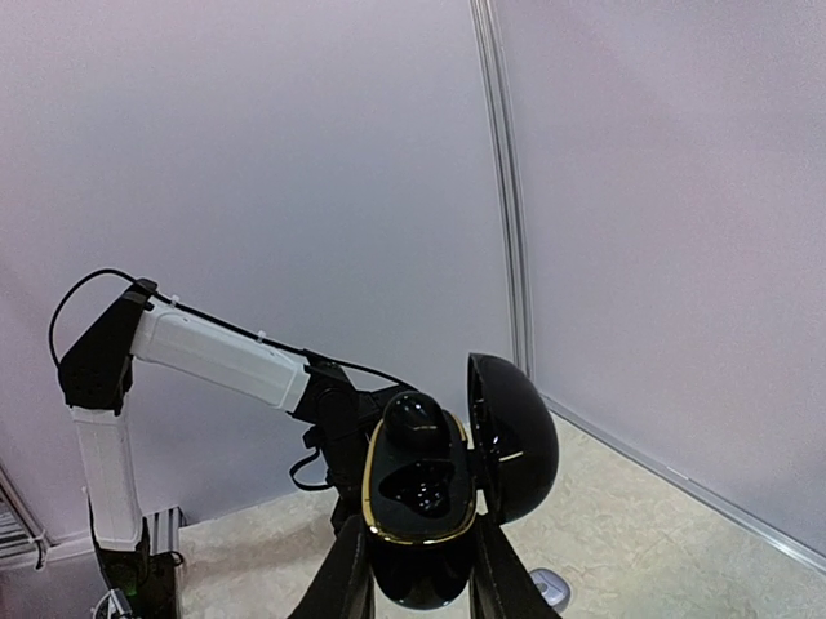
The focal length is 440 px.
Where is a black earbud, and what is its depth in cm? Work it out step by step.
Pixel: (414, 415)
Edges: (385, 430), (444, 415)
Span in the image = sqrt((444 - 385)^2 + (430 - 415)^2) = 61 px
Physical span: about 1.4 cm
Depth = focal length * physical span / span in the image = 440 * 1.4 / 61 = 10.1 cm
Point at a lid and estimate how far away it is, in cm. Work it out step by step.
Pixel: (511, 424)
Edges: (474, 440), (553, 425)
Span in the image = sqrt((553 - 474)^2 + (440 - 425)^2) = 80 px
Physical span: about 1.8 cm
Depth = focal length * physical span / span in the image = 440 * 1.8 / 80 = 9.9 cm
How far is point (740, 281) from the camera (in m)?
0.430
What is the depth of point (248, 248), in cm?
62.2
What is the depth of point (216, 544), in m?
0.569
